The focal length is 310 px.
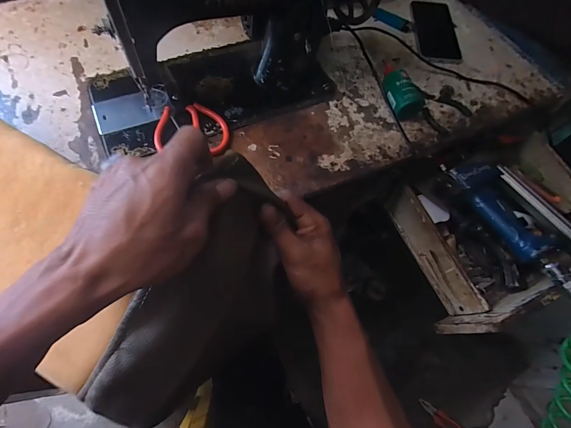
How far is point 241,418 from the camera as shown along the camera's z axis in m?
0.436

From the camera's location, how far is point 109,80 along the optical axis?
485 mm

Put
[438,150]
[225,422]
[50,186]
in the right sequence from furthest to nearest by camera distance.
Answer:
[438,150] > [225,422] > [50,186]

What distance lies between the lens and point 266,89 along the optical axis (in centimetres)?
50.6

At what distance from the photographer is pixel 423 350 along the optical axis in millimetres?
1079

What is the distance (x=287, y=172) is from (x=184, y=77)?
0.802 feet

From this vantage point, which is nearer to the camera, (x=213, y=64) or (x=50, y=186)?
(x=50, y=186)

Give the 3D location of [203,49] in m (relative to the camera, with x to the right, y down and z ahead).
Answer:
(-0.146, -0.292, 0.535)

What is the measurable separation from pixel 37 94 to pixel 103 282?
1.510 feet

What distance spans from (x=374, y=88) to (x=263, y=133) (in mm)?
214

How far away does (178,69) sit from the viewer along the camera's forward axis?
50.7 centimetres

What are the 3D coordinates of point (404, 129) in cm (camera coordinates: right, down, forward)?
(19.0, -13.6, 49.8)

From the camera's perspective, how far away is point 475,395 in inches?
40.73

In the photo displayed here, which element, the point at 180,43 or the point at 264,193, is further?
the point at 180,43

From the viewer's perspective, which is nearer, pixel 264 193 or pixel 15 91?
pixel 264 193

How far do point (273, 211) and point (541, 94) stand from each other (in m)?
0.565

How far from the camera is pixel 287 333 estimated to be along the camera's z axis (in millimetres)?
572

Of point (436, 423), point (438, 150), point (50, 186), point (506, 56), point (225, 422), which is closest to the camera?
point (50, 186)

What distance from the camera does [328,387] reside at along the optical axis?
1.075 feet

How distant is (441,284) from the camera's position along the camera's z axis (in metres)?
0.539

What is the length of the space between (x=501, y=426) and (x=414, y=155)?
1.039m

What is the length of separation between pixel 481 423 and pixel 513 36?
3.614ft

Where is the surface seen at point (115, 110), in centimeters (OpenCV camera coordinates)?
(-26.2, -16.0, 46.1)
